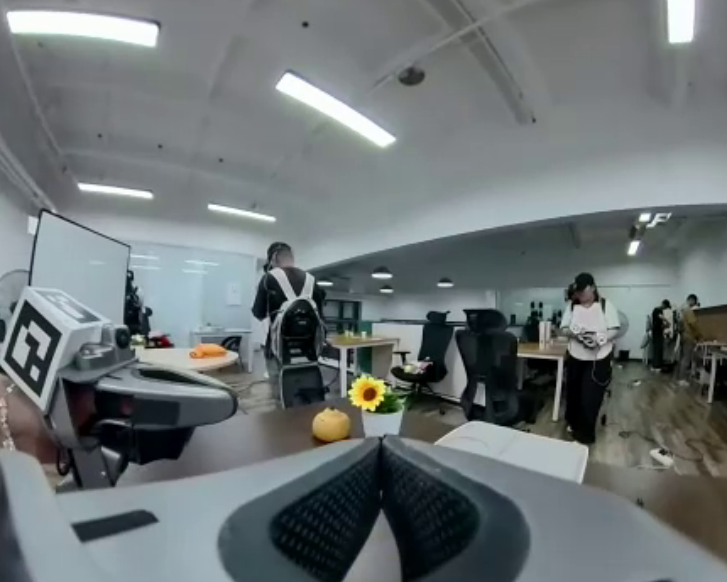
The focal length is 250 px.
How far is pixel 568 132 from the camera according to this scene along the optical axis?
1.977 m

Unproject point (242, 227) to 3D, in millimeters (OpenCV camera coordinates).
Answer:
(-2421, -1286, 4894)

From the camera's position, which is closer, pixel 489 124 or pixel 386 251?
pixel 489 124

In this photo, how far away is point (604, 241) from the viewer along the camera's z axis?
12.808 ft

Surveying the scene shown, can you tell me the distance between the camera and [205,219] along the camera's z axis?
450.6 cm

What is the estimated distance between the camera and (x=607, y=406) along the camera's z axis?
84.11 inches

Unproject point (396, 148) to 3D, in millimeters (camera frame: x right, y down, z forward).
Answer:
(440, -2047, 3408)

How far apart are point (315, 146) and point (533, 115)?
2.848 meters

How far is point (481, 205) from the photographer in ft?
9.012

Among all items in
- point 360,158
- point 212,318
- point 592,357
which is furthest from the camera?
point 212,318

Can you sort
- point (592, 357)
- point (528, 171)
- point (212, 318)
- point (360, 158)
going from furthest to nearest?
point (212, 318) → point (360, 158) → point (528, 171) → point (592, 357)

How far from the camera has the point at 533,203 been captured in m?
2.297

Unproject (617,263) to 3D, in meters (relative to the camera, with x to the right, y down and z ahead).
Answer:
(5.044, -0.679, 3.724)

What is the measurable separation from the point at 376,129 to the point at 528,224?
1817mm

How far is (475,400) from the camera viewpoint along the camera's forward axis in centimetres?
154.5

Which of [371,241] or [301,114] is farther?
[371,241]

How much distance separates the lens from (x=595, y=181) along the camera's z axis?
1.815m

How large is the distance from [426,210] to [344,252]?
184.3 cm

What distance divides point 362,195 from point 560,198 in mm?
3024

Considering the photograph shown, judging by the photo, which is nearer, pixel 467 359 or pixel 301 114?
pixel 467 359

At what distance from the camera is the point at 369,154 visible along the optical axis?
3650 millimetres

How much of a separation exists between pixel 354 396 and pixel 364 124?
2326mm

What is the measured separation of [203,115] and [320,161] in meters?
1.791
